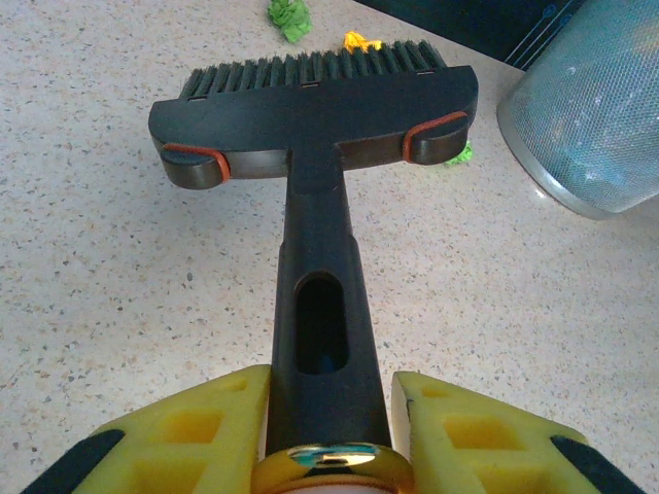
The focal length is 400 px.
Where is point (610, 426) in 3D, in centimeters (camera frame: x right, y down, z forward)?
(23.1, 14.8, 32.6)

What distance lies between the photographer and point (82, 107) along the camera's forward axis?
0.27 m

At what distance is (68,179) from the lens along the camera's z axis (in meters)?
0.24

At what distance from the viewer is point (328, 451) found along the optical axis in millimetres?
67

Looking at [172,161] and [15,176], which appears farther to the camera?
[15,176]

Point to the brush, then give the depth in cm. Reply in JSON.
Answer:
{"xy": [314, 103], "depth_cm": 15.7}

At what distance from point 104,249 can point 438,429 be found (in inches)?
8.60

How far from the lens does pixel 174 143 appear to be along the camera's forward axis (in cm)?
14.9

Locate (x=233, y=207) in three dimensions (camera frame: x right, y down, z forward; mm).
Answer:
(-66, -27, 277)

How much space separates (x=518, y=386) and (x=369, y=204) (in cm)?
18.4

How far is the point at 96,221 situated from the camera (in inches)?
9.11

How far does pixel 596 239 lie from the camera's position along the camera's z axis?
471 mm

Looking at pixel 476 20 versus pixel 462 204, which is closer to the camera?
pixel 462 204

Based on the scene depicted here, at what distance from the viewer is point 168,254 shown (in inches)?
9.45

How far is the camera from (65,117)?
10.07 inches

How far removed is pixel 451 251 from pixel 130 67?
0.972ft

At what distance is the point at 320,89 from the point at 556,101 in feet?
1.27

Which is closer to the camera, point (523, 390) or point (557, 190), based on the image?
point (523, 390)
